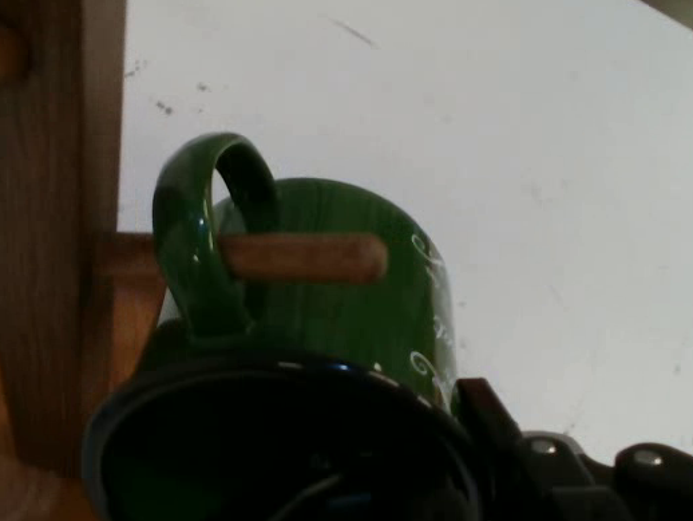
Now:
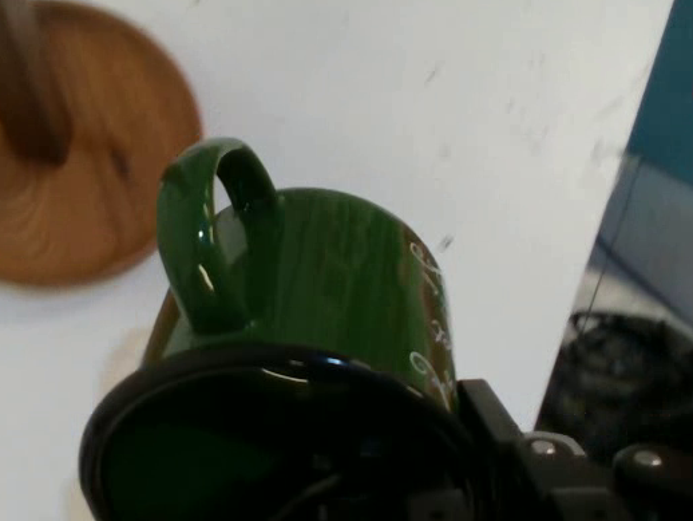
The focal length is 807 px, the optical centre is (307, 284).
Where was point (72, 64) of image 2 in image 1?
[121, 346]
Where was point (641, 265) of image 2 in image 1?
out of view
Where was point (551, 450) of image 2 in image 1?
on the gripper
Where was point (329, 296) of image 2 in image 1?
moved
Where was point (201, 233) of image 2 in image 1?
moved
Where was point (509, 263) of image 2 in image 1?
out of view
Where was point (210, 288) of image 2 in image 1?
moved
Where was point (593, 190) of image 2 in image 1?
out of view
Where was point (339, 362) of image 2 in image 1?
moved
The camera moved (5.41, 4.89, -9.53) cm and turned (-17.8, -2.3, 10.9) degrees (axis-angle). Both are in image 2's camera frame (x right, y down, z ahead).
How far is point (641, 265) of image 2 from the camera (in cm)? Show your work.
Same point in image 1: out of view, so can't triangulate
Depth by eye ≈ 122.9 cm
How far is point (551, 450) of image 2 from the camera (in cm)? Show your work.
Same point in image 1: it moves with the camera, so can't triangulate
Depth by eye ≈ 14.0 cm
